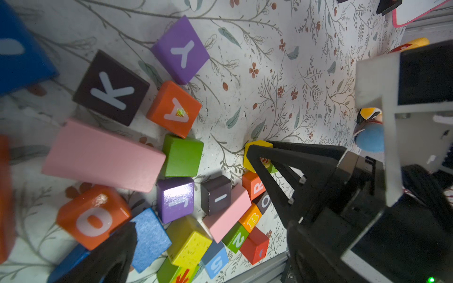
The breadth of the purple block at (180, 51) is about 1.2in.
The real-world width of the green block at (183, 150) is close to 1.1in.
